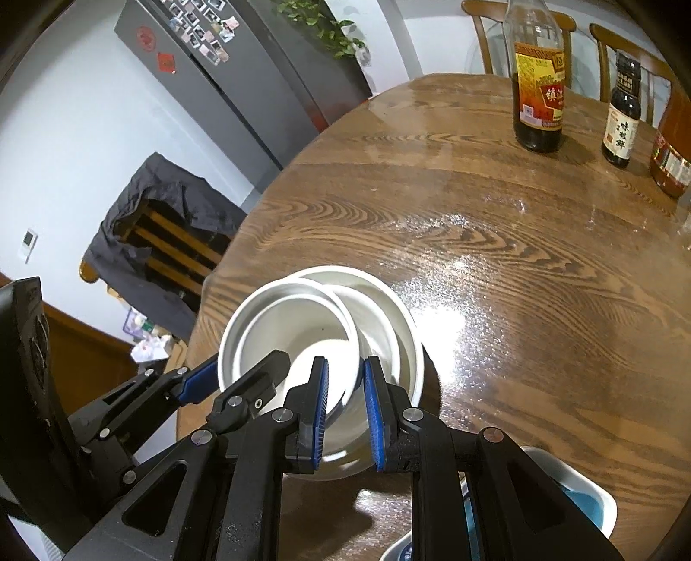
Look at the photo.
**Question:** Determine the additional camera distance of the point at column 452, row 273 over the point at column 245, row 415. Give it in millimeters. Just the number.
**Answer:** 111

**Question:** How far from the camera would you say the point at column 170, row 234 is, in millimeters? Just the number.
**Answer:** 694

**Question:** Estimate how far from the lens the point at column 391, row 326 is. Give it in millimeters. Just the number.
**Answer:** 142

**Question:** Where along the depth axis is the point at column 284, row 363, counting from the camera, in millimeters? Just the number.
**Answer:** 142

